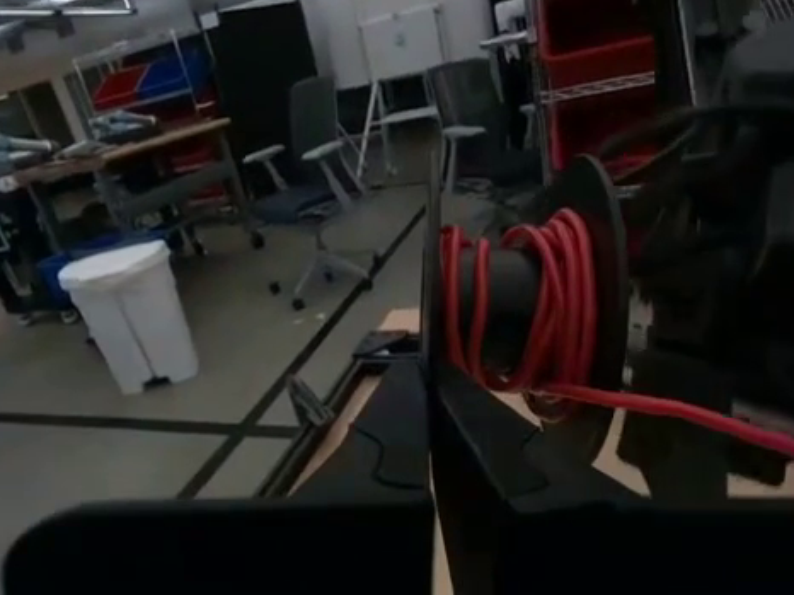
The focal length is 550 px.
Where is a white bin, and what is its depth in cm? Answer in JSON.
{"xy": [143, 314], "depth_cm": 234.1}
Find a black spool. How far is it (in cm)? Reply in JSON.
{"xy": [520, 306], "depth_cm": 12.5}
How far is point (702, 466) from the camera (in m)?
0.183
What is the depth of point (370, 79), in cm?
469.4
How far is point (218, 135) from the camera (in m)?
3.633
